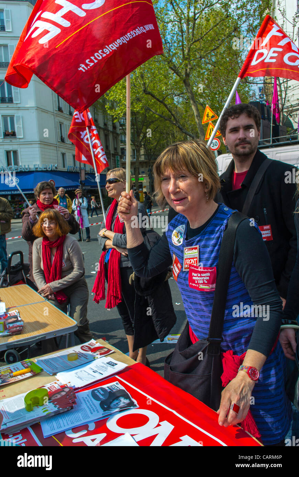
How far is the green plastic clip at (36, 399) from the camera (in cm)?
162.7
